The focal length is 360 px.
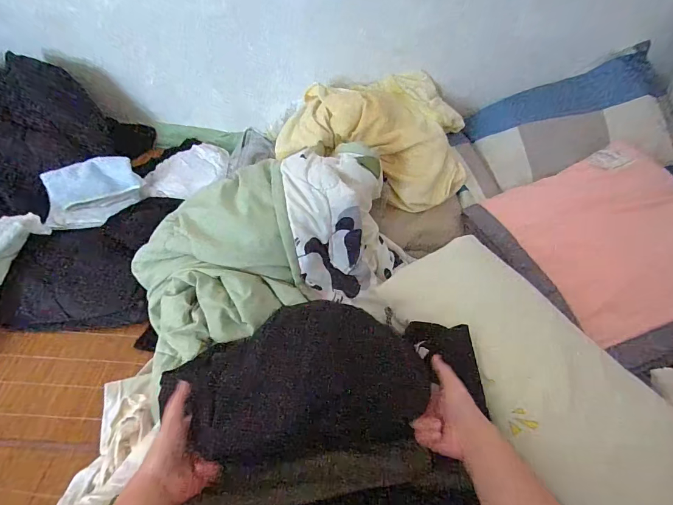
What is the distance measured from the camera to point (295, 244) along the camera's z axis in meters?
0.617

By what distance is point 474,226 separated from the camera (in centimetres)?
80.3

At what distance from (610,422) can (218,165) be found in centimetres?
95.3

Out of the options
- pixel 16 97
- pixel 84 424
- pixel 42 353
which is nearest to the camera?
pixel 84 424

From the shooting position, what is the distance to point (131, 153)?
1051mm

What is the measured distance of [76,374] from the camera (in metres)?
0.636

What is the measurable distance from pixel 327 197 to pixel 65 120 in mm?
806

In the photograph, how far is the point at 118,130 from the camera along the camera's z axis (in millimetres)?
1025

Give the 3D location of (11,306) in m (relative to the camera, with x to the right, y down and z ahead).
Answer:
(-0.622, 0.104, 0.689)

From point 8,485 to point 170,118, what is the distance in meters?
0.901

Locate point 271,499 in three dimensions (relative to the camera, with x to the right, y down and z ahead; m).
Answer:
(-0.074, 0.281, 0.409)

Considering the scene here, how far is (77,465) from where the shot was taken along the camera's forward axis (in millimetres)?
557

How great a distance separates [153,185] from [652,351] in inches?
42.61

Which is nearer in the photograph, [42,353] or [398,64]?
[42,353]

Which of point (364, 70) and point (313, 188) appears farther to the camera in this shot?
point (364, 70)

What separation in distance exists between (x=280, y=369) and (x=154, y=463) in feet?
0.581

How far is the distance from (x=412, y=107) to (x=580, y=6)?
1.666 feet

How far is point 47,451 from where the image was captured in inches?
22.04

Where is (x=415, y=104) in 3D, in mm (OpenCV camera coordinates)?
(188, -353, 856)

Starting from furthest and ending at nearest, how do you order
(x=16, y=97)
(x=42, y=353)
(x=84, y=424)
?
1. (x=16, y=97)
2. (x=42, y=353)
3. (x=84, y=424)

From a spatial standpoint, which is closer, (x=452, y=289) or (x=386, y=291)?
(x=452, y=289)

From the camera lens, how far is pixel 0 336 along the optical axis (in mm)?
667

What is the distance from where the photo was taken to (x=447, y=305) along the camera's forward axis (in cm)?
58.6
